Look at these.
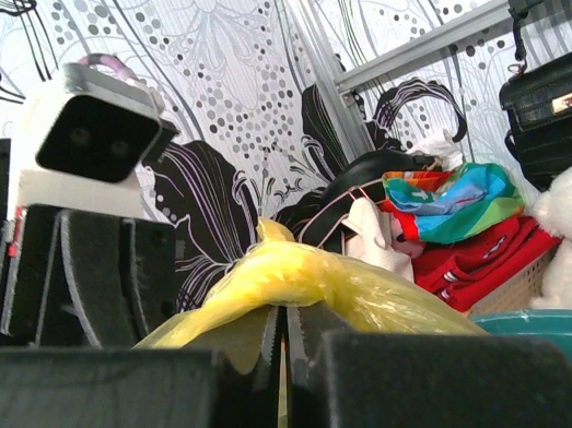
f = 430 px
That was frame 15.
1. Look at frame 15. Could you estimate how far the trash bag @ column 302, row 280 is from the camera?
Depth: 4.5 inches.
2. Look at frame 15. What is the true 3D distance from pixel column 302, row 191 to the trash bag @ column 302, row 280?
About 28.6 inches.
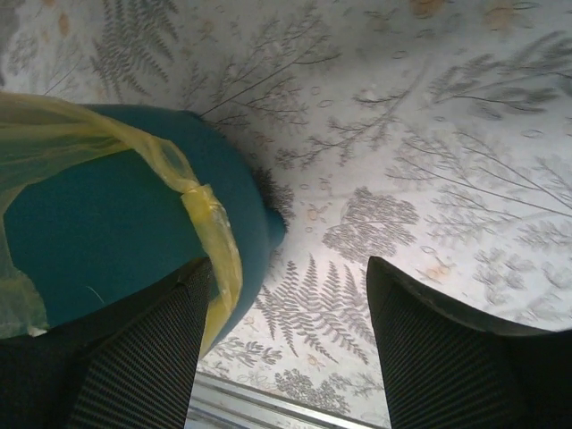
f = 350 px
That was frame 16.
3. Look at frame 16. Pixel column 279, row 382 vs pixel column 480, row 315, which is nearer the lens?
That's pixel column 480, row 315.
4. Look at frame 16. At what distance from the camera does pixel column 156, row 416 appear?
About 3.5 inches from the camera.
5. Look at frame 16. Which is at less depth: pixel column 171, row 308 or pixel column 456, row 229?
pixel column 171, row 308
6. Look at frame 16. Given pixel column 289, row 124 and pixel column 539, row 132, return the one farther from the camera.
Looks like pixel column 289, row 124.
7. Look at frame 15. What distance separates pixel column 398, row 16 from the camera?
Maybe 27.4 inches.
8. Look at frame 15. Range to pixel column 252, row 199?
30.6 inches from the camera.
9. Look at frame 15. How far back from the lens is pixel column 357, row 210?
Around 25.8 inches.
